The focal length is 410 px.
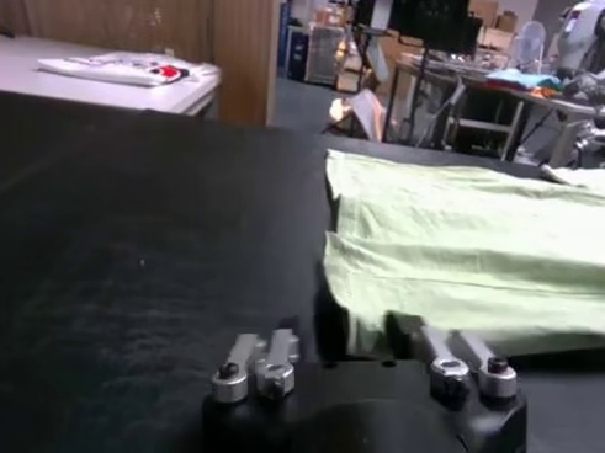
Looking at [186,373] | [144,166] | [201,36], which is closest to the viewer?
[186,373]

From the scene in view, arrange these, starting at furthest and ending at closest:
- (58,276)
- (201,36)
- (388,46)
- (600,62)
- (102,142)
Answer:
(388,46), (600,62), (201,36), (102,142), (58,276)

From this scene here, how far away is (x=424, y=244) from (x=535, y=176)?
360 millimetres

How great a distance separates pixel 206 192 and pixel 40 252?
0.459ft

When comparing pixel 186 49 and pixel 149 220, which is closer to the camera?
pixel 149 220

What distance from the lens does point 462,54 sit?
3.631 metres

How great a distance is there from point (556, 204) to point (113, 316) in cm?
44.8

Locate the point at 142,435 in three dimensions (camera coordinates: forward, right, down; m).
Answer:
(0.159, -0.061, 0.080)

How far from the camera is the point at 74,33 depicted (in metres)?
1.203

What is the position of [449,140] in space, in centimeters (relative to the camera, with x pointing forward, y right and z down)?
(383.9, 143.0, -83.2)

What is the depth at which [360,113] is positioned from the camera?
3.116 m

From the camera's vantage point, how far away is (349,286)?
0.253 m

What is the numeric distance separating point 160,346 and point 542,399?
0.189m

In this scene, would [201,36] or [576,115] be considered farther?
[576,115]

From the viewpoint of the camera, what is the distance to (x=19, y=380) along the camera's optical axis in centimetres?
17.5

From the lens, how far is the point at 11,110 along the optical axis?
50.4 cm

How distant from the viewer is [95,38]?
1.220 metres

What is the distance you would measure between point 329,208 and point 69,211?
8.02 inches

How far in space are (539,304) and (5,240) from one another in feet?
1.102

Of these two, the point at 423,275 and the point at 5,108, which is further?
the point at 5,108

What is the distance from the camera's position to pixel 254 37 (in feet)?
3.251

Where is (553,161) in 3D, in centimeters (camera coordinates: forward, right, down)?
(164.9, 107.8, -27.7)

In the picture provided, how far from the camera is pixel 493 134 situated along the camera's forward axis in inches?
146.51
